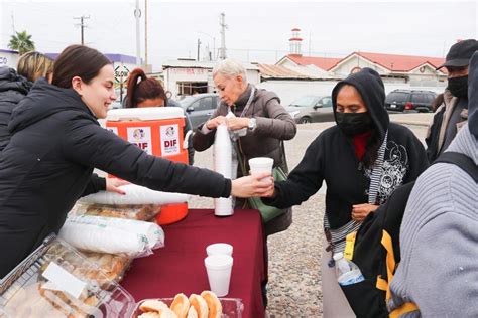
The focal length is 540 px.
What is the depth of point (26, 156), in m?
1.72
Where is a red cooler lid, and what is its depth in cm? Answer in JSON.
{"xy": [144, 114], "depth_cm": 215.8}
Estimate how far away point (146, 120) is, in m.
2.17
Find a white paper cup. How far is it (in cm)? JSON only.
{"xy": [219, 273], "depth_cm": 173.8}
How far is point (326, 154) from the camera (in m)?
2.27
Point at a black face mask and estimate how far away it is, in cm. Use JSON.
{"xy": [354, 123], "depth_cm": 216.2}
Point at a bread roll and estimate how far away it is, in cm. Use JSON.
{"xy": [152, 305], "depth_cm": 162.5}
